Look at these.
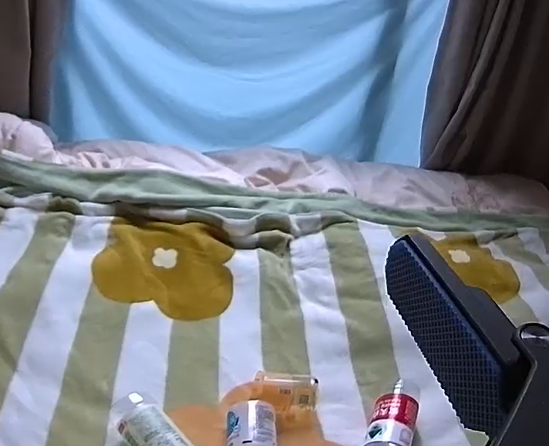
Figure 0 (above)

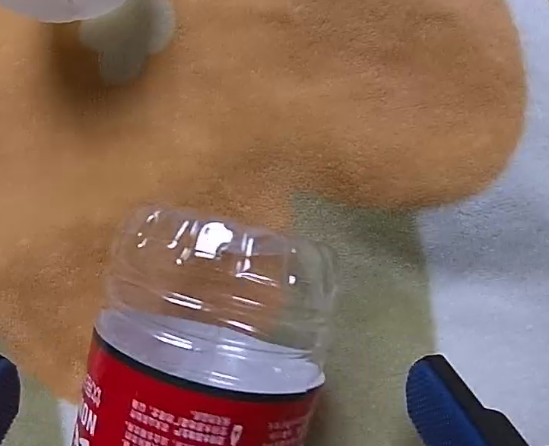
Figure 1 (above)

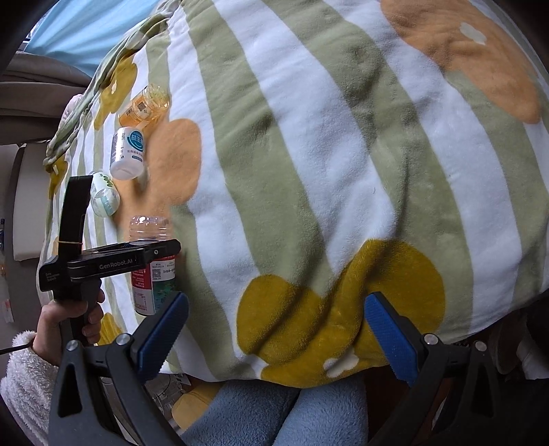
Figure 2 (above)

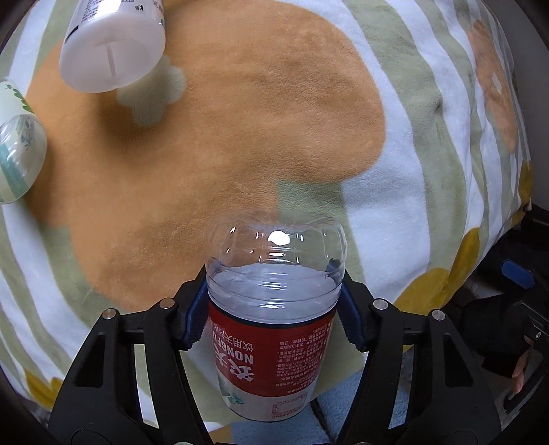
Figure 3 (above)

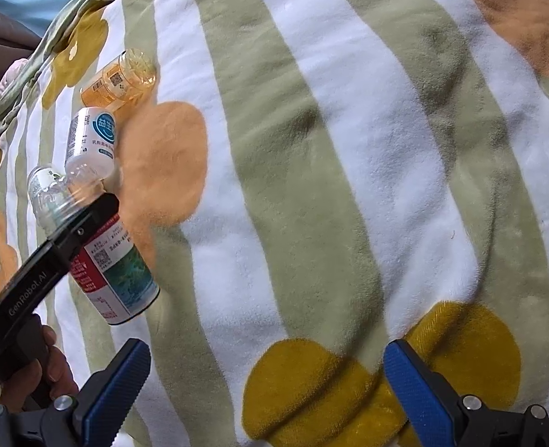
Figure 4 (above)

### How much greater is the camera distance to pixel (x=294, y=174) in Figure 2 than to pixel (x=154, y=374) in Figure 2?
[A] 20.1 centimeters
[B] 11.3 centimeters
[B]

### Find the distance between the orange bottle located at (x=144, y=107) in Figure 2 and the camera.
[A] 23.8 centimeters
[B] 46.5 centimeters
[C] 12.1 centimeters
[A]

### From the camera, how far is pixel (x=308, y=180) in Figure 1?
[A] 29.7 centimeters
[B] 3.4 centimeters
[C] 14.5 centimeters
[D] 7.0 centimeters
[C]

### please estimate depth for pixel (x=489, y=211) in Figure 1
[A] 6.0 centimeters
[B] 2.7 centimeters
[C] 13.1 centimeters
[C]

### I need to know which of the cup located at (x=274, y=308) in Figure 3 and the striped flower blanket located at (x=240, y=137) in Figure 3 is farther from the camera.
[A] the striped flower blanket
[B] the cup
[A]

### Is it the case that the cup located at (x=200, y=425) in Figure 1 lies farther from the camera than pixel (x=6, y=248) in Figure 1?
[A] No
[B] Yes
[A]

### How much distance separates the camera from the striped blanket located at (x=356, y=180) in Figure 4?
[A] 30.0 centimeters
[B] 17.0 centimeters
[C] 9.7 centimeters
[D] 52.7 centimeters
[B]

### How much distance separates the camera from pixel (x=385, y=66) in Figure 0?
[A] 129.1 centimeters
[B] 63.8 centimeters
[A]

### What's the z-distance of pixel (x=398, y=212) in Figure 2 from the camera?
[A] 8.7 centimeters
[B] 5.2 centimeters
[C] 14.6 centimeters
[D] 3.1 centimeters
[C]

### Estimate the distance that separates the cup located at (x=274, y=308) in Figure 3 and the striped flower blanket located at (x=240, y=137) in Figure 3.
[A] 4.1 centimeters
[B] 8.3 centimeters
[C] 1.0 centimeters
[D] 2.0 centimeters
[B]

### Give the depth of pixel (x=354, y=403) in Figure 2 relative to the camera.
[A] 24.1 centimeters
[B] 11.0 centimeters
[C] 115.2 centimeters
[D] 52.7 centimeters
[A]

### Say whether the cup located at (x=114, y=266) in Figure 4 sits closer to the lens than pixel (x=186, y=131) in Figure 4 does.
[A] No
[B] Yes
[B]

